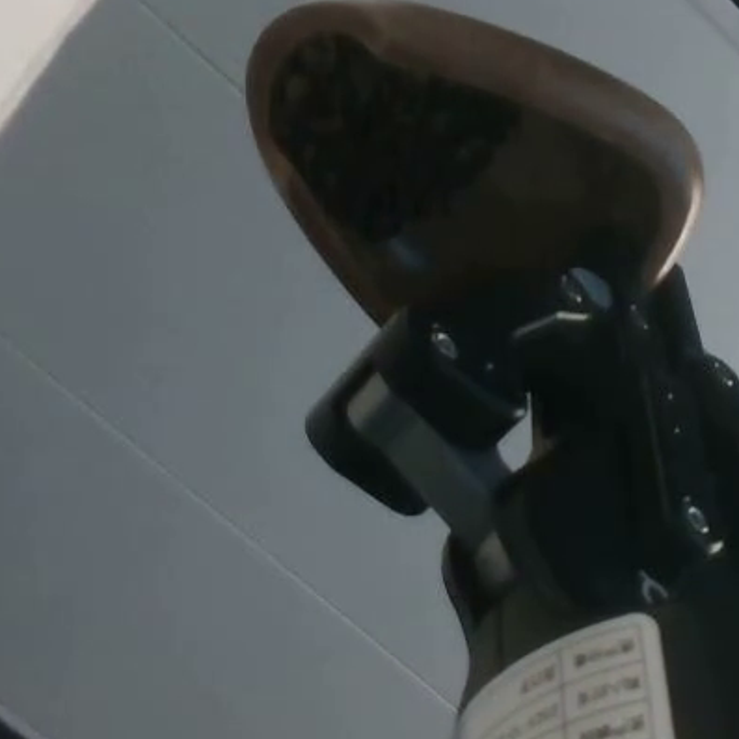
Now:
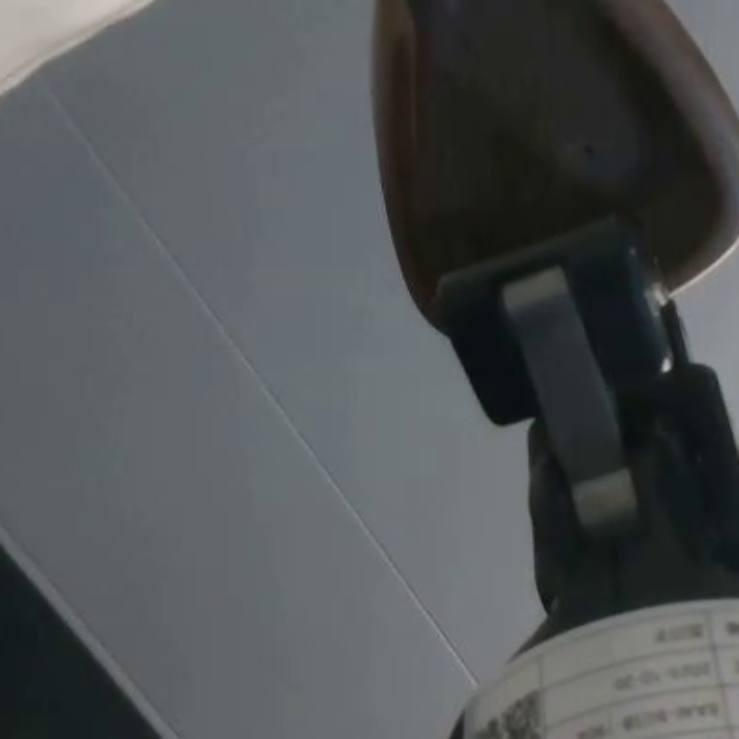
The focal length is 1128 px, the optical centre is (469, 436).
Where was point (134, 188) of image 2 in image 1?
[106, 410]
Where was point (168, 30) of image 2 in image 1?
[96, 260]
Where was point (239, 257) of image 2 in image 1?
[219, 447]
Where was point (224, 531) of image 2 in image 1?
[280, 712]
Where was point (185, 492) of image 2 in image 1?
[232, 683]
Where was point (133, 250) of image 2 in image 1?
[120, 467]
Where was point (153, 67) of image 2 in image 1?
[92, 296]
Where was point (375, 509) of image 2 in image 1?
[418, 654]
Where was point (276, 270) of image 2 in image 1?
[257, 450]
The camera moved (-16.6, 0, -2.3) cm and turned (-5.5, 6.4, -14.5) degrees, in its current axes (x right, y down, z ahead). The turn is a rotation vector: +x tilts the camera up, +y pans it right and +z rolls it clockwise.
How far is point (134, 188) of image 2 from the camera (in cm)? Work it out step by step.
Same point in image 1: (106, 410)
Lens distortion: small
With the camera's turn undone = (106, 410) rotated by (5.5, -6.4, 14.5) degrees = (-9, 187)
Parallax in x = -9 - 134 = -143 px
Pixels from centre = -9 - 469 = -478 px
Depth = (focal length * move right - pixels from centre * move ahead) / parallax = (1128 * (-16.6) - (-478) * (-2.3)) / (-143) = (-18724.8 - 1099.4) / (-143) = -19824.2 / (-143) = 138.6 cm
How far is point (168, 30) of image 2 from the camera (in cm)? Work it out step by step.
Same point in image 1: (96, 260)
Lens distortion: small
With the camera's turn undone = (96, 260) rotated by (5.5, -6.4, 14.5) degrees = (16, 27)
Parallax in x = 16 - 168 = -152 px
Pixels from centre = 16 - 469 = -453 px
Depth = (focal length * move right - pixels from centre * move ahead) / parallax = (1128 * (-16.6) - (-453) * (-2.3)) / (-152) = (-18724.8 - 1041.9) / (-152) = -19766.7 / (-152) = 130.0 cm
